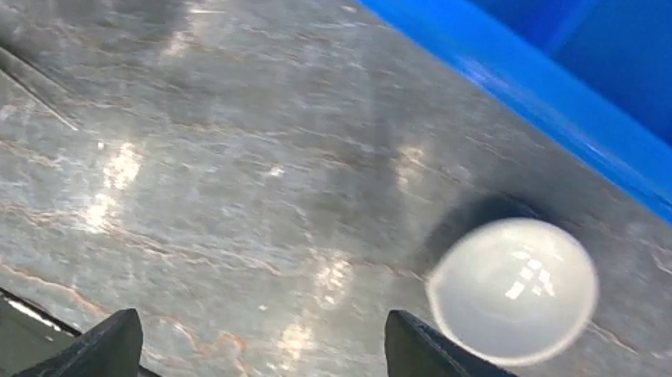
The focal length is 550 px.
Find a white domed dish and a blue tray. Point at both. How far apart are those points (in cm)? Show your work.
White domed dish: pixel (514, 290), depth ≈ 23.4 cm
Blue tray: pixel (578, 13), depth ≈ 15.5 cm
Gap across the image ≈ 8.7 cm
Depth gap = 23.4 − 15.5 = 7.9 cm
Total distance = √(gap across the image² + depth gap²) = √(8.7² + 7.9²) = 11.8 cm
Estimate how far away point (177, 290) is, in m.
0.269
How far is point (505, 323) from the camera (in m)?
0.238
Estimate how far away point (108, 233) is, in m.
0.263
